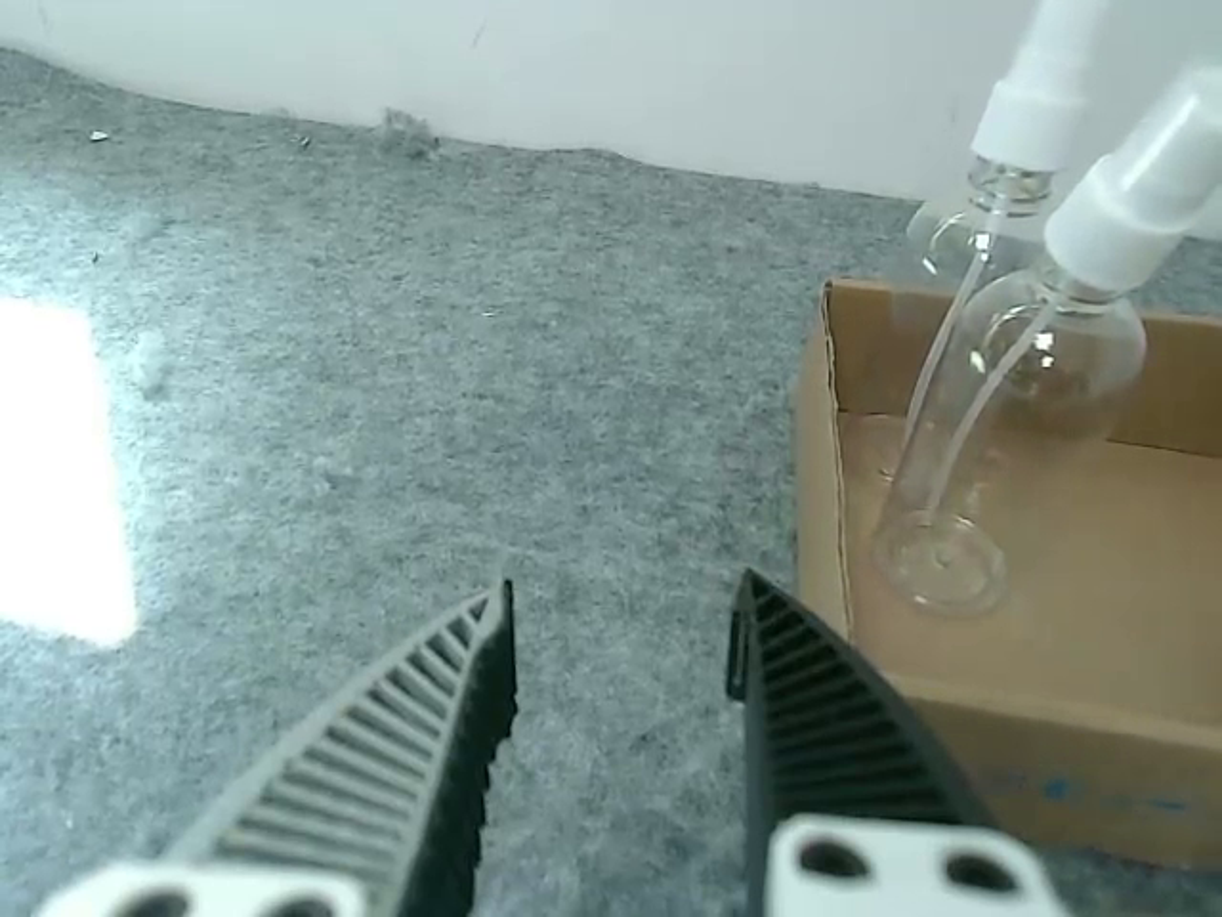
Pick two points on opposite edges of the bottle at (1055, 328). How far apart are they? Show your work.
Real size ≈ 3.9 cm
Opposite edges: (982, 291), (1138, 371)
Apparent size = √((1138 − 982)² + (371 − 291)²) = 175 px
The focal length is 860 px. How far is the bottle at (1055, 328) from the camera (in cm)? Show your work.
Distance from the camera = focal length × real size ÷ apparent size = 860 × 3.9 ÷ 175 = 19.2 cm
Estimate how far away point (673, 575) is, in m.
0.258
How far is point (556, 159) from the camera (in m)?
0.443
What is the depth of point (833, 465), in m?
0.223
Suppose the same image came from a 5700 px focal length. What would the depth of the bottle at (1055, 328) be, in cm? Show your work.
Distance from the camera = focal length × real size ÷ apparent size = 5700 × 3.9 ÷ 175 = 127.0 cm
